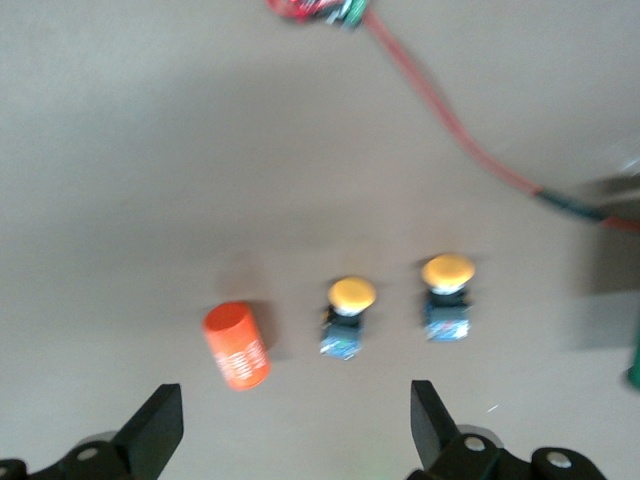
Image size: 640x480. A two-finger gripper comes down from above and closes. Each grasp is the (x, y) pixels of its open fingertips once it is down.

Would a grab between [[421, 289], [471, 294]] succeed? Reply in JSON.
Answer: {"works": true}

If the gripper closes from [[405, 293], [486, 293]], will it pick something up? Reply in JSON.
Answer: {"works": true}

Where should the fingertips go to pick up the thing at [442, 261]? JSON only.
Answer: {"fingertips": [[413, 295], [476, 292]]}

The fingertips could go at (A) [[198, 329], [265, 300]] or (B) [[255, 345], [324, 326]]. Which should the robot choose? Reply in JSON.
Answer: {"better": "A", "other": "finger_hits_object"}

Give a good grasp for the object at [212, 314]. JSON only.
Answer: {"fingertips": [[192, 321], [275, 325]]}

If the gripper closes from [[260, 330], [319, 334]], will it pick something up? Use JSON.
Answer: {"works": false, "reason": "misses"}

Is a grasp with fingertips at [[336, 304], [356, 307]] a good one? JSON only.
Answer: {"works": false, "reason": "too_narrow"}

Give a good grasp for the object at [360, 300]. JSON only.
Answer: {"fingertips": [[320, 308], [368, 320]]}

